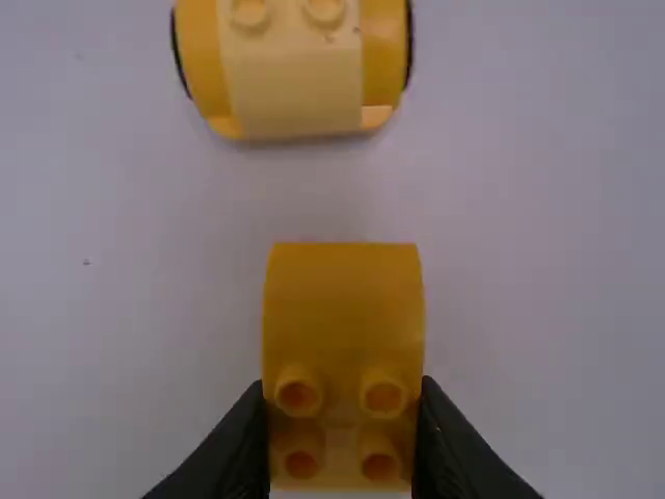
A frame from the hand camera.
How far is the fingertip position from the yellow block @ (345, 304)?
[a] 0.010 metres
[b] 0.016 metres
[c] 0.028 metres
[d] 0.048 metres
[c] 0.028 metres
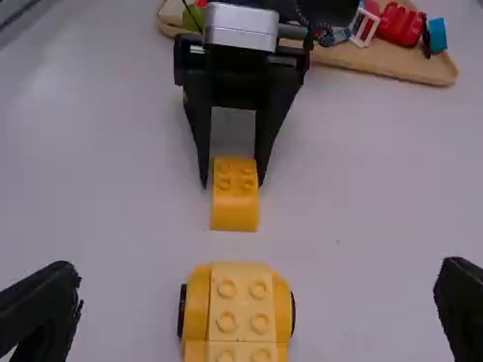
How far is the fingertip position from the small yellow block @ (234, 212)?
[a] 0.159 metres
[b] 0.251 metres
[a] 0.159 metres
